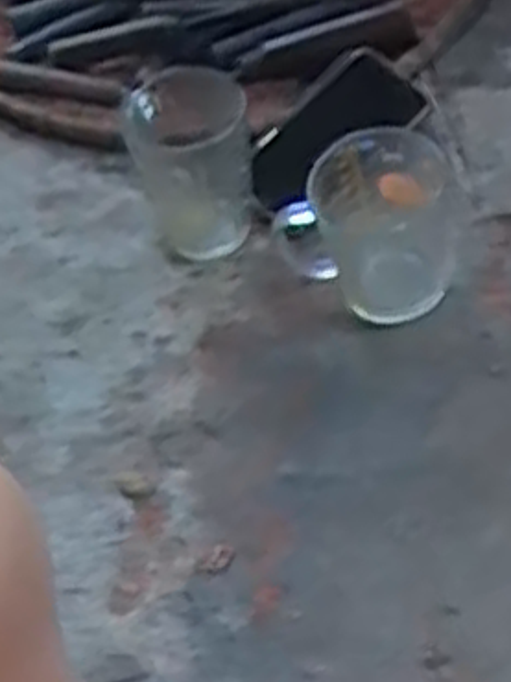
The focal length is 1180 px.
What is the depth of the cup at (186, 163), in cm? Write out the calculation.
Edge pixels: (179, 66), (197, 262)
Real size ≈ 14.0 cm
Size in the image = √((197 − 179)² + (262 − 66)²) = 197 px
Distance = focal length × real size / size in the image = 1180 × 14.0 / 197 = 83.9 cm
